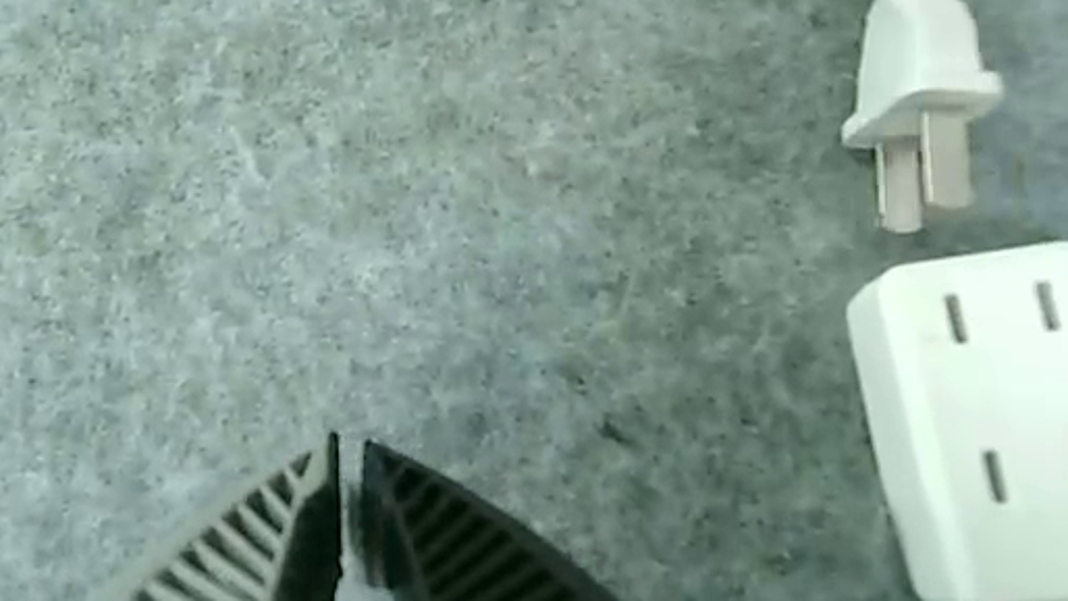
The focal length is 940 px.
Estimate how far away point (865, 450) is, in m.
0.147
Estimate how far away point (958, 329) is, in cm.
13.0
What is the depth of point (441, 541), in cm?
10.6
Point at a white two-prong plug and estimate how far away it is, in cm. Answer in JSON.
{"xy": [925, 84], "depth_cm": 13.5}
